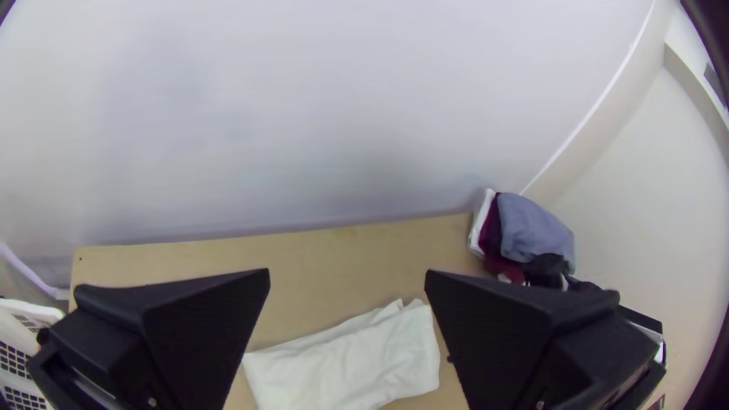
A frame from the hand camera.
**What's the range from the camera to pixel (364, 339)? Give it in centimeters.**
41.2 centimeters

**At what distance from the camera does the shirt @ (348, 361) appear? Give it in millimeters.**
380 millimeters

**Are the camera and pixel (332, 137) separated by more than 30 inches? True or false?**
False

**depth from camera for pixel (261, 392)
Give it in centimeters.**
30.7 centimeters

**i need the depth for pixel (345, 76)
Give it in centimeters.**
32.9 centimeters

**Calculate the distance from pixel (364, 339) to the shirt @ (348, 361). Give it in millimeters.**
50 millimeters

